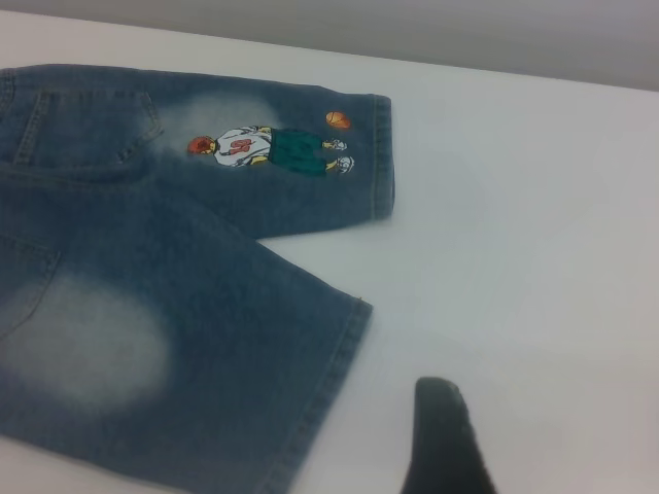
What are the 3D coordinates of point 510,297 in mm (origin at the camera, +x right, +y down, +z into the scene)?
(151, 37, 511)

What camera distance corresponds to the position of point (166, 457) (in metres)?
0.424

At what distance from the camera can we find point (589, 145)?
632 mm

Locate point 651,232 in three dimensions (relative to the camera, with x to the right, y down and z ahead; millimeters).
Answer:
(288, -18, 557)

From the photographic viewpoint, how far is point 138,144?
625 millimetres

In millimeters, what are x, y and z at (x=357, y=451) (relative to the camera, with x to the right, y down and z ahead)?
(23, 136, 429)

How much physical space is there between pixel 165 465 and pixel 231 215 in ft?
0.751

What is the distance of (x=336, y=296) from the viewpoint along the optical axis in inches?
20.03

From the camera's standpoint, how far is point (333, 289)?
1.684ft

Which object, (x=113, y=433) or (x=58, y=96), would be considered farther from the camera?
(x=58, y=96)

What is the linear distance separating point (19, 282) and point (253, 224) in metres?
0.196

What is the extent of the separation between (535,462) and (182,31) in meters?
0.669

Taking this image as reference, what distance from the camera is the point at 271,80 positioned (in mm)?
702

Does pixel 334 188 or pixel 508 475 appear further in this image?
pixel 334 188

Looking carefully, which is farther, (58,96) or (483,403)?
(58,96)

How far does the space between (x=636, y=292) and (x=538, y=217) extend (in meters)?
0.104

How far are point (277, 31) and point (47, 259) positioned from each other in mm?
428

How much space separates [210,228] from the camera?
1.810 ft

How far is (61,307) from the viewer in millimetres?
498

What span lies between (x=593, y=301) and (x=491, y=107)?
257 millimetres

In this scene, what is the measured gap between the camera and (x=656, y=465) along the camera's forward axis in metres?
0.424
